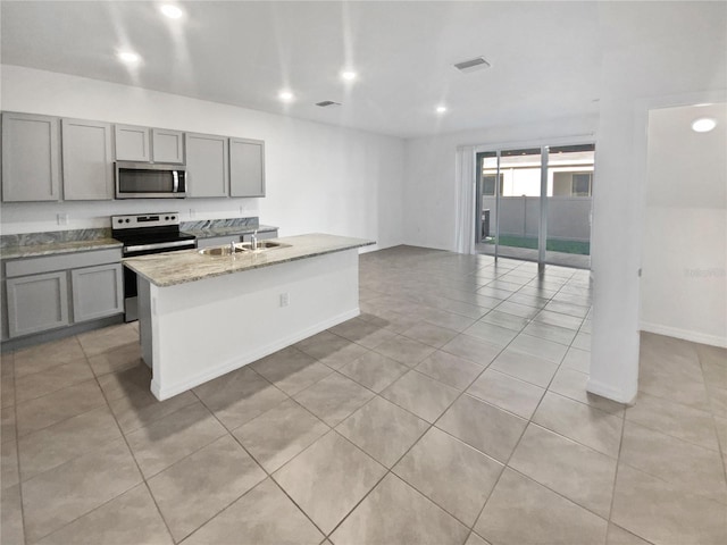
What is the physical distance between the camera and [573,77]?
418 centimetres

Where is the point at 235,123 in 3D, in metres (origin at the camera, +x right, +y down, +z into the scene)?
(-1.86, -2.18, 5.39)

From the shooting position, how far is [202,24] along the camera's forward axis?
111 inches

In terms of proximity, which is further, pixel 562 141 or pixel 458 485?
pixel 562 141

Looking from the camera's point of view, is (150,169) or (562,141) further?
(562,141)

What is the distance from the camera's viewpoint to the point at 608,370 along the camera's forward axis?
253 centimetres

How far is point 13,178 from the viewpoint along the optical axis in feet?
11.1

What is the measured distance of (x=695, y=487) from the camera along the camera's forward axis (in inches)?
70.1

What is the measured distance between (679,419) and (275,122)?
5988 mm

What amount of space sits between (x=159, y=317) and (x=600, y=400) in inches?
120

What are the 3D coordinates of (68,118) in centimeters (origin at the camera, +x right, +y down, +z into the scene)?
(-290, -151, 364)

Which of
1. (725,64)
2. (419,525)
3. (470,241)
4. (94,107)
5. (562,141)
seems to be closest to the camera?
(419,525)

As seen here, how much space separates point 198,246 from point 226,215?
1089 millimetres

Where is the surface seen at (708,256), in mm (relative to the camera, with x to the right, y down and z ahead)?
(3105, -148, 3334)

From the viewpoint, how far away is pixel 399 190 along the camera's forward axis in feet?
29.1

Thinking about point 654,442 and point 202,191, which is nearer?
point 654,442

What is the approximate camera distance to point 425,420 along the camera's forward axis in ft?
7.58

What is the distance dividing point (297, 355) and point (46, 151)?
123 inches

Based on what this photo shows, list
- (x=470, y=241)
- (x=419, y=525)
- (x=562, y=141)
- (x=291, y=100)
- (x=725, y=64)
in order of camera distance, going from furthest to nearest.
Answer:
(x=470, y=241) > (x=562, y=141) > (x=291, y=100) > (x=725, y=64) > (x=419, y=525)

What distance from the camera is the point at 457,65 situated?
12.2 feet

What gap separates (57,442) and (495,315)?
391 cm

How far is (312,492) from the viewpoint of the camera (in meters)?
1.77

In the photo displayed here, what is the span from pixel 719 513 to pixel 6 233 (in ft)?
18.6
